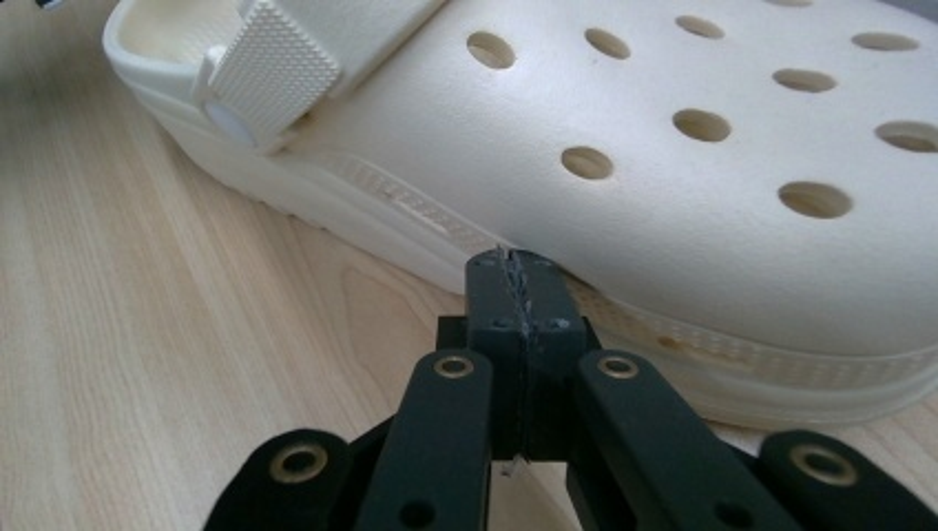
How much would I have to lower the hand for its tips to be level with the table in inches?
1.3 in.
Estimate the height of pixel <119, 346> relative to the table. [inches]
0.0 in.
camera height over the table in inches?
5.3 in.
